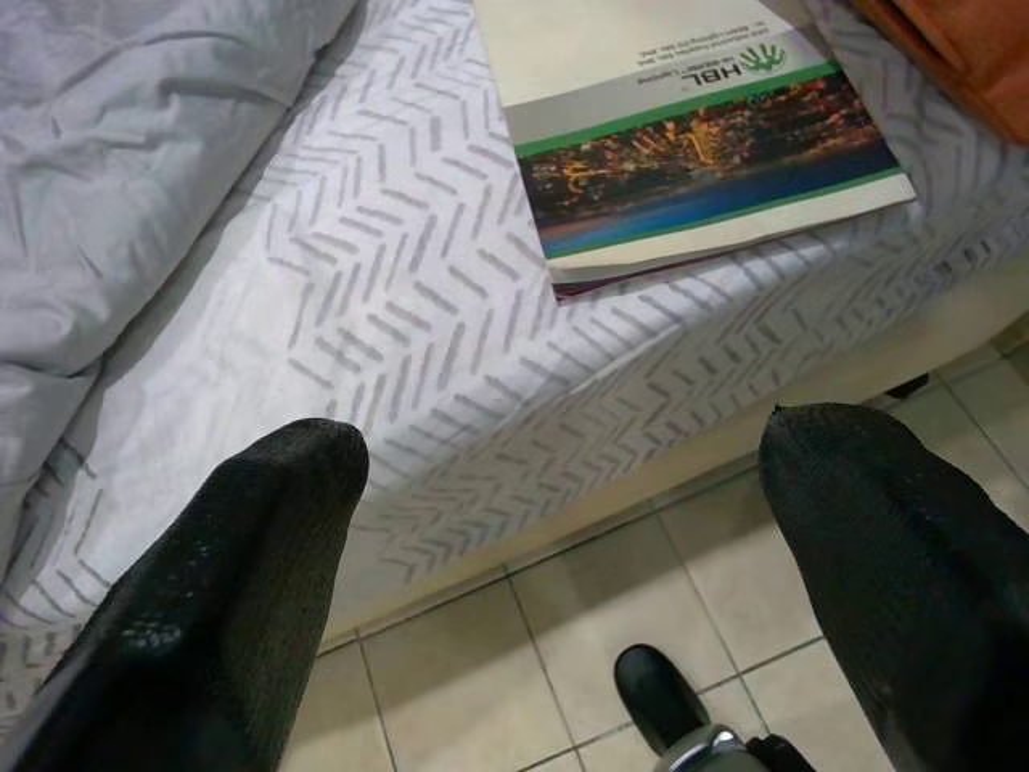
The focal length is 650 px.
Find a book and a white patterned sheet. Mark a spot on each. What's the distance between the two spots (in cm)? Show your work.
Book: pixel (684, 129), depth ≈ 37.8 cm
White patterned sheet: pixel (365, 288), depth ≈ 37.6 cm
Offset across the image ≈ 20.7 cm
Depth offset = 37.8 − 37.6 = 0.2 cm
Distance = √(offset across the image² + depth offset²) = √(20.7² + 0.2²) = 20.7 cm
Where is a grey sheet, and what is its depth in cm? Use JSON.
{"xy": [140, 103], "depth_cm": 37.3}
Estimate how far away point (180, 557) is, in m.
0.06
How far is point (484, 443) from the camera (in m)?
0.37
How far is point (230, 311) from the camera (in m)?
0.38
